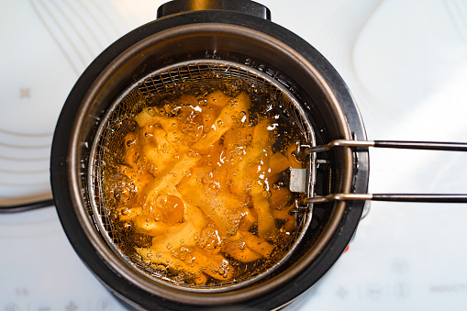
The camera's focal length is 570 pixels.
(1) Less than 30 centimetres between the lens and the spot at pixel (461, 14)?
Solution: no
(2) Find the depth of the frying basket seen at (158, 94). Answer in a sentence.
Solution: In camera coordinates, the frying basket seen at (158, 94) has a depth of 40.7 centimetres.
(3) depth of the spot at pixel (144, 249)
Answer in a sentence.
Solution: Measured from the camera, the spot at pixel (144, 249) is 38.5 centimetres away.
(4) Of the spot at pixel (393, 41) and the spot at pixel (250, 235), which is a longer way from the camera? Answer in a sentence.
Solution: Of the spot at pixel (393, 41) and the spot at pixel (250, 235), the camera is farther from the spot at pixel (393, 41).
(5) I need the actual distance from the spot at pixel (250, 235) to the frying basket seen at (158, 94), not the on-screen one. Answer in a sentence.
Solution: A straight line from the spot at pixel (250, 235) to the frying basket seen at (158, 94) would be 11.9 centimetres long.
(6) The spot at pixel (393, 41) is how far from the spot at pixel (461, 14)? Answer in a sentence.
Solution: distance from the spot at pixel (461, 14) to the spot at pixel (393, 41) is roughly 6.7 centimetres
